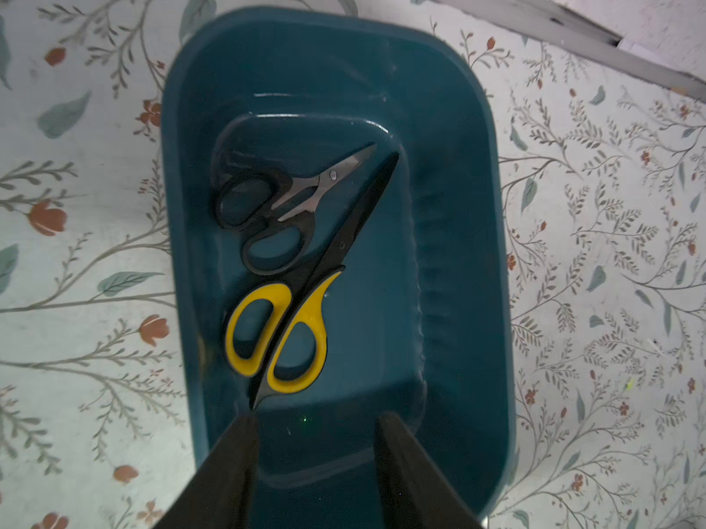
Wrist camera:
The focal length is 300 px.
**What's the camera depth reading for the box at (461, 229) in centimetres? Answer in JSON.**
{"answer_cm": 19.0}

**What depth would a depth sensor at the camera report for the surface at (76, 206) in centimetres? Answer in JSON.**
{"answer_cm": 13.5}

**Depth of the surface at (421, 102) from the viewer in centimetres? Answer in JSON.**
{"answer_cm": 18.1}

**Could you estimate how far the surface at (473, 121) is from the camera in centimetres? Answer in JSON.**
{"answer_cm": 16.7}

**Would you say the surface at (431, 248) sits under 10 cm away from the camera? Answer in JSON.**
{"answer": false}

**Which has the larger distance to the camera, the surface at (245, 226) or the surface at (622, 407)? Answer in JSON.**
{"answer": "surface at (622, 407)"}

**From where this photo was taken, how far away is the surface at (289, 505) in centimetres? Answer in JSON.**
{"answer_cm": 17.2}

